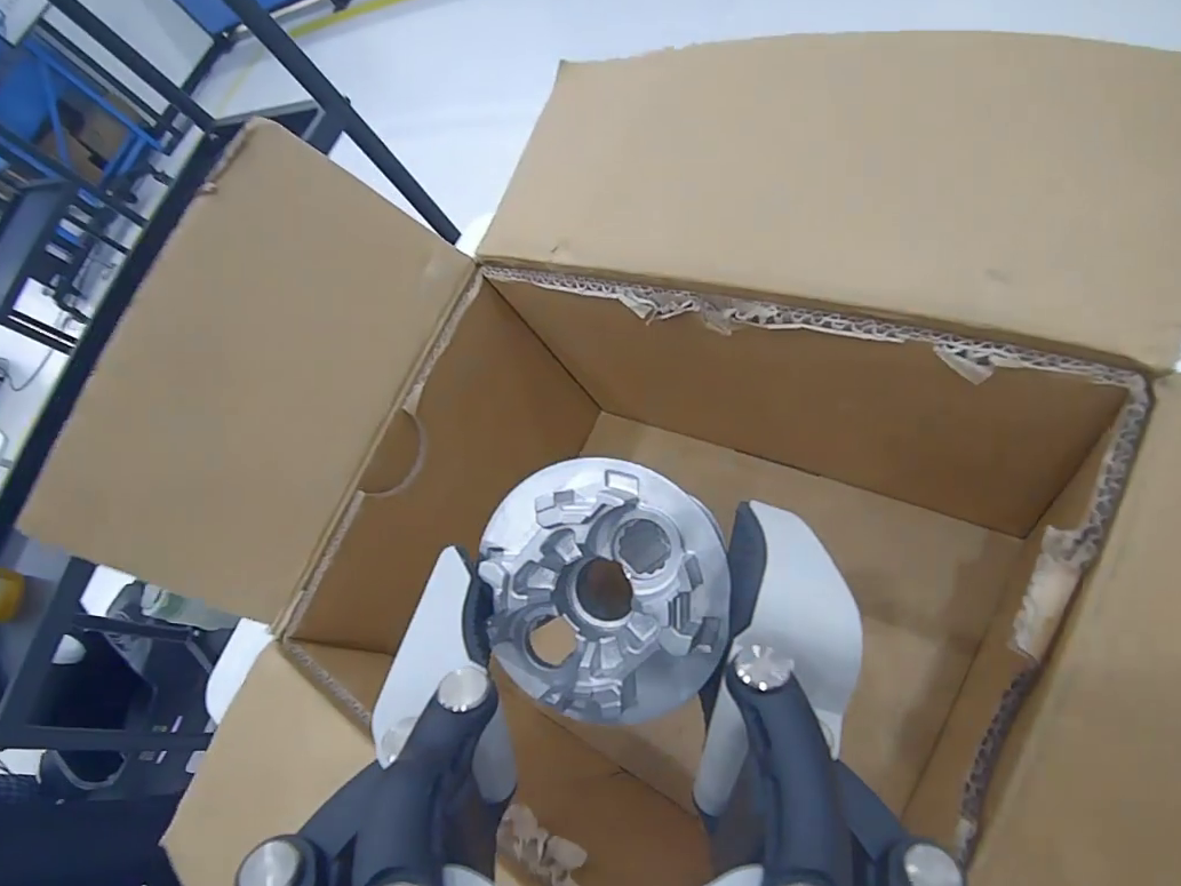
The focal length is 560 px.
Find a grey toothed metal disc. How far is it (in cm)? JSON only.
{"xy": [595, 551], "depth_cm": 11.2}
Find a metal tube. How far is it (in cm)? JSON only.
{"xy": [112, 45], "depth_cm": 57.7}
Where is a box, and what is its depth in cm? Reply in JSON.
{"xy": [885, 287], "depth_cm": 18.9}
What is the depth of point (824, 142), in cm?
21.2
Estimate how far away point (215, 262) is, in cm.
24.7
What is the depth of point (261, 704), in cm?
26.4
